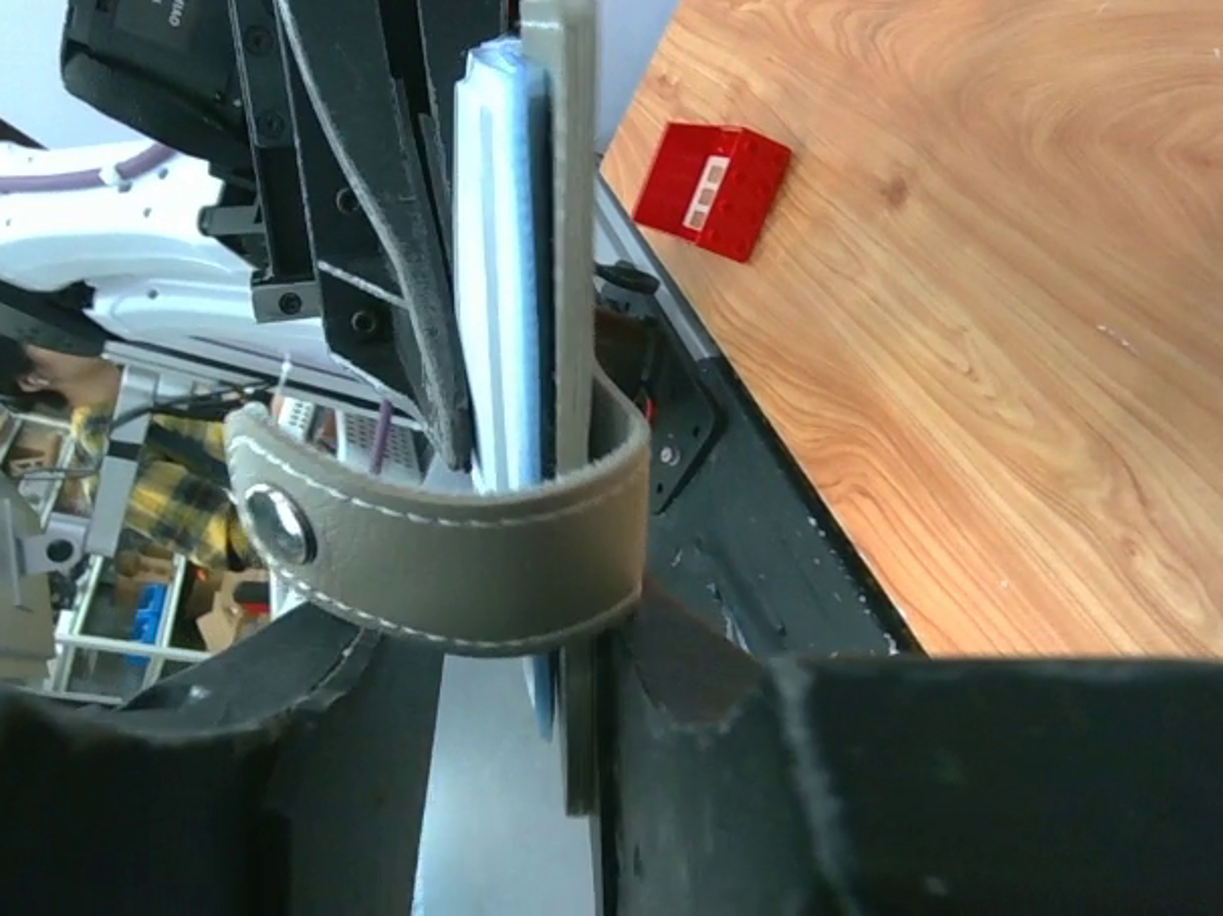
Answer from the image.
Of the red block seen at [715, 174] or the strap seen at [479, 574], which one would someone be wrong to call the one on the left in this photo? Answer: The red block
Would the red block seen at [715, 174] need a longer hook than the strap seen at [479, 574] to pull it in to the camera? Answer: Yes
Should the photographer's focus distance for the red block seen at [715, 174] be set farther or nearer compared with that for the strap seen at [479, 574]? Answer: Farther
